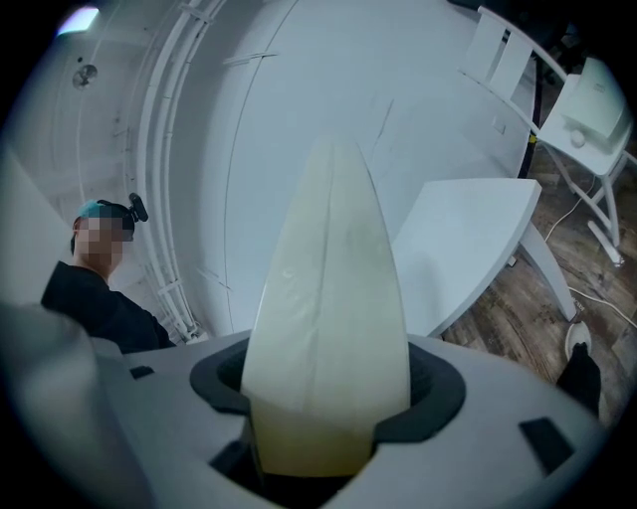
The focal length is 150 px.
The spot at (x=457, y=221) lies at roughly 29.7 cm from the camera.
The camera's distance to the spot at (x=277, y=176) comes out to 97.9 cm.
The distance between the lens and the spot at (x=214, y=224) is 135.4 cm.
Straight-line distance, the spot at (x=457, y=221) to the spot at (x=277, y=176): 105.2 cm.
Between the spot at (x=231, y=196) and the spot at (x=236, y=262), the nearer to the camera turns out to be the spot at (x=231, y=196).
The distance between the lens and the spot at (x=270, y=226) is 116.3 cm.
